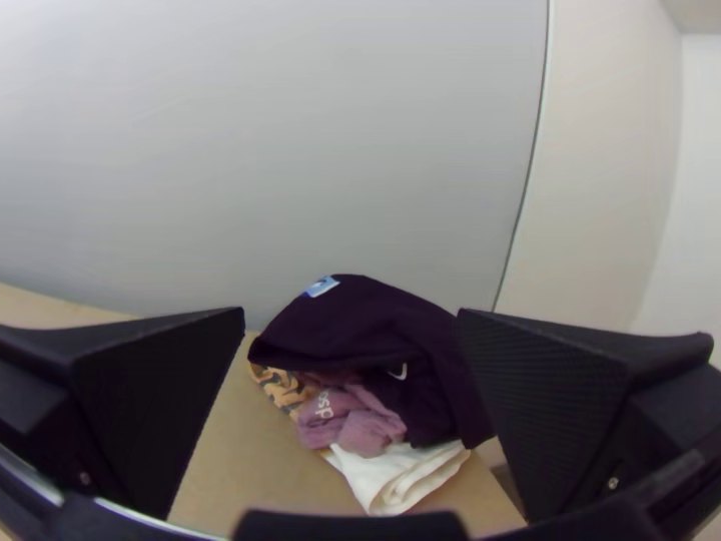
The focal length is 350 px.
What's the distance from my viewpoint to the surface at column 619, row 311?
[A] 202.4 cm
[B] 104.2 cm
B
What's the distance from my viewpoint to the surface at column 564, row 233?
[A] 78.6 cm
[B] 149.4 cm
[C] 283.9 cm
A
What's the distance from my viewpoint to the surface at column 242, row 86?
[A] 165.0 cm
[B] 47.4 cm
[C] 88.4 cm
B
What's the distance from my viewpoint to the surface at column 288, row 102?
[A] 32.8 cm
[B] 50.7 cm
B
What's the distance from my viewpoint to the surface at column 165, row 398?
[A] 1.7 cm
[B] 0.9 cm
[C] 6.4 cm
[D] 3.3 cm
C
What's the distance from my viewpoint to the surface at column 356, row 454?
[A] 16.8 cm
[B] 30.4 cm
B
